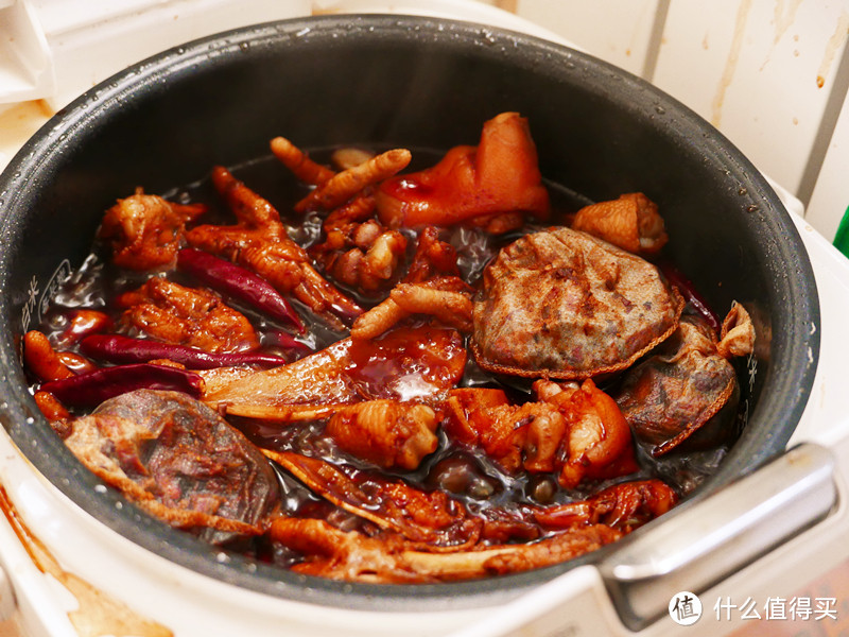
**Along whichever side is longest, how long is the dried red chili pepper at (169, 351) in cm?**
6.2 centimetres

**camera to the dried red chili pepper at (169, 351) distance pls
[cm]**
40.1 centimetres

